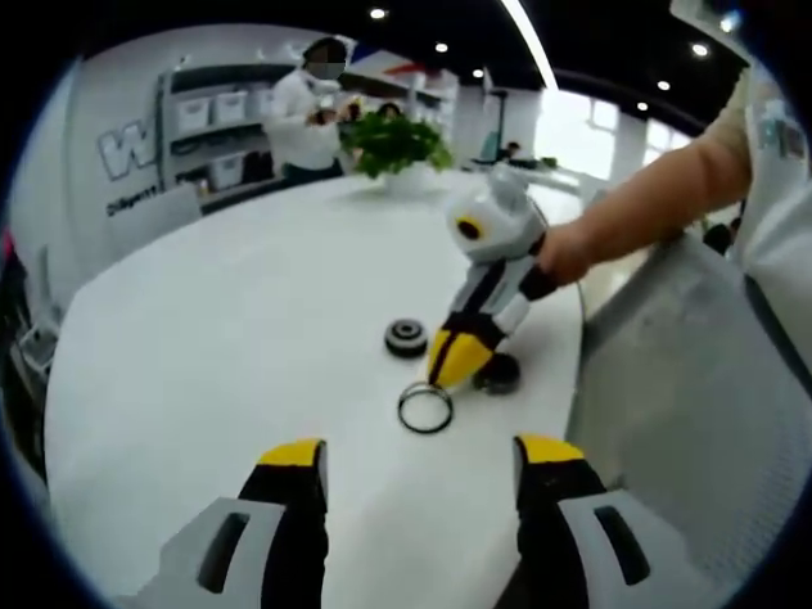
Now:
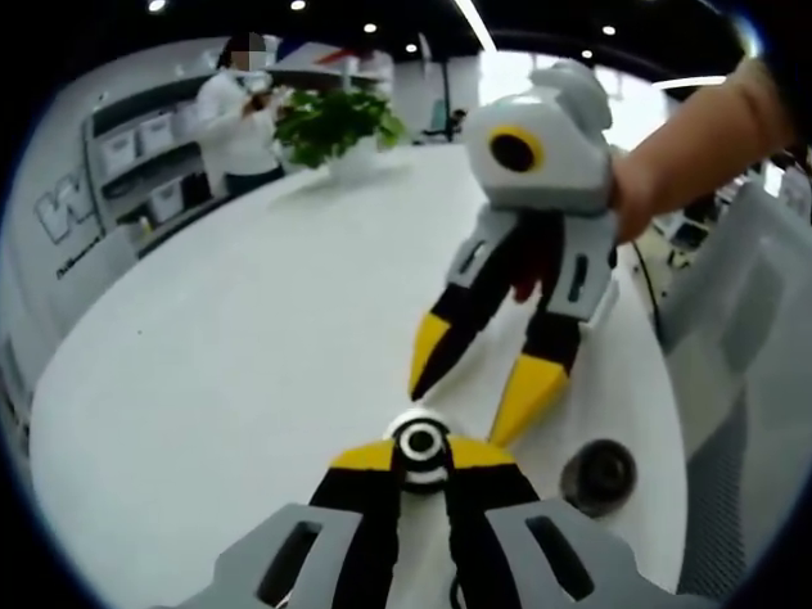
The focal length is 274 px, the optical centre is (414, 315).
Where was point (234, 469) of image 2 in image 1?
[297, 338]
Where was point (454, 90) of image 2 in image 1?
[509, 124]
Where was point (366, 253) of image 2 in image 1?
[401, 250]
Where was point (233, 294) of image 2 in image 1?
[304, 256]
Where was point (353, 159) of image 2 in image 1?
[406, 177]
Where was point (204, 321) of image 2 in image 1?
[281, 267]
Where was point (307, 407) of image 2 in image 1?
[349, 316]
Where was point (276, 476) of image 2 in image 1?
[324, 342]
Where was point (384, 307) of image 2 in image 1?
[405, 280]
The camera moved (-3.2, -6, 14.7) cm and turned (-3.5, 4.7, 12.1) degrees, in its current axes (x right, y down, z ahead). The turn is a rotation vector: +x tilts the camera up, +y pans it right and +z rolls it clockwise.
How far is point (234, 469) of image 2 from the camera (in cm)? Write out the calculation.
In image 1: (297, 338)
Lens distortion: too large to triangulate
Estimated depth ≈ 12.4 cm
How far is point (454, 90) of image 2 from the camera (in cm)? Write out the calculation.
In image 1: (509, 124)
Lens distortion: too large to triangulate
Estimated depth ≈ 364.6 cm
